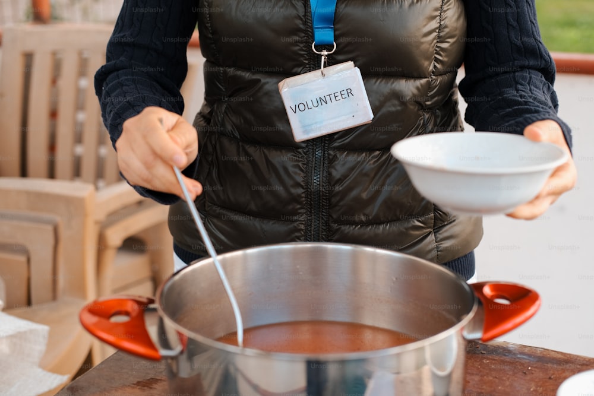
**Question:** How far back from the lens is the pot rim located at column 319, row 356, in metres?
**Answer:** Around 0.805 metres

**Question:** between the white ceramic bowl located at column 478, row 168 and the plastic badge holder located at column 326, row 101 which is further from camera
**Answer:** The plastic badge holder

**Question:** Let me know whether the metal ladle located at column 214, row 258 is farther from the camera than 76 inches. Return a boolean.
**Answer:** False

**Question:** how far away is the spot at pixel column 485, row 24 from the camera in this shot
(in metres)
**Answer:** Around 1.236 metres

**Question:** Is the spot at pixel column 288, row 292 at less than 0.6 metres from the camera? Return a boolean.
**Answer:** False

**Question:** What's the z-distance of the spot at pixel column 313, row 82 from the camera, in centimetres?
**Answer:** Around 121.1 centimetres

